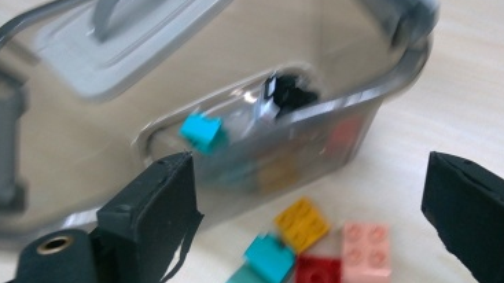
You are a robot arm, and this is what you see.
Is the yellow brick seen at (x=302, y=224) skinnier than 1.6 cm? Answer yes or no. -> No.
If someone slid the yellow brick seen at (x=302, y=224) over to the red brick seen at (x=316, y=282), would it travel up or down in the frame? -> Down.
